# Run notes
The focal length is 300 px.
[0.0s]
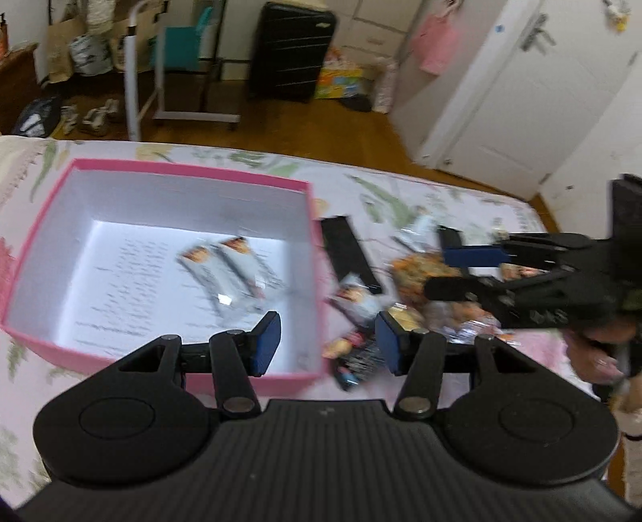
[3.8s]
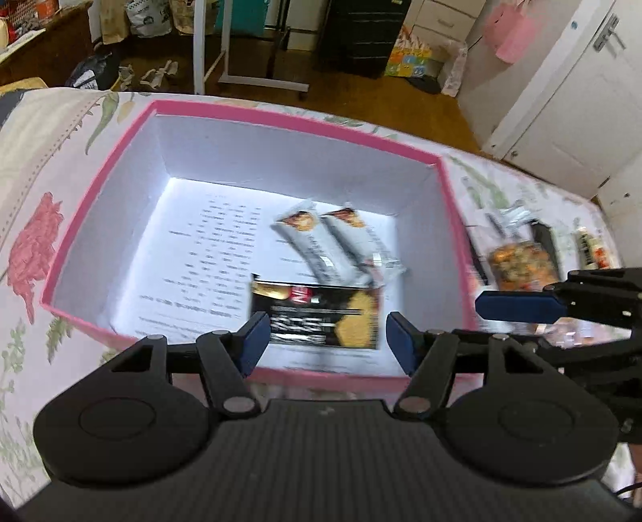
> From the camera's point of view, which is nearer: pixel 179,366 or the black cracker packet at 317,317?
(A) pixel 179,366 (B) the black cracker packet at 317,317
A
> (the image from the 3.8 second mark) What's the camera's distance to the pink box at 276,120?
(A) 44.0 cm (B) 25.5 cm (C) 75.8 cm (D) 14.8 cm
B
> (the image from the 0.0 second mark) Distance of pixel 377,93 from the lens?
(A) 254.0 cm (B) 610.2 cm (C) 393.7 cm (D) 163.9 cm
D
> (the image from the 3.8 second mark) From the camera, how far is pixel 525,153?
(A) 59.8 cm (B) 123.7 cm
B
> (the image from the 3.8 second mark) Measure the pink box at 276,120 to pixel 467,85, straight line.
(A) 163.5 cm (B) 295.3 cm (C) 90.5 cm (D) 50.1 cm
A
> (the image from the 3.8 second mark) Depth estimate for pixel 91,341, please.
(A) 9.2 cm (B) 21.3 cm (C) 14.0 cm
B
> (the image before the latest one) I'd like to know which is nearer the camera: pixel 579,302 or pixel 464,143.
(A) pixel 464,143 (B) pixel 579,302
B
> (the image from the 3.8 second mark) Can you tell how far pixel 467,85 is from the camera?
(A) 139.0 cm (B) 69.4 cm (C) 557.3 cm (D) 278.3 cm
A
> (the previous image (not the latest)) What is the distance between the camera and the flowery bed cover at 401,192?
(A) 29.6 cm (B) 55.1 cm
B
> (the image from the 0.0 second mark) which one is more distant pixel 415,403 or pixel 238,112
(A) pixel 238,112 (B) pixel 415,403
A
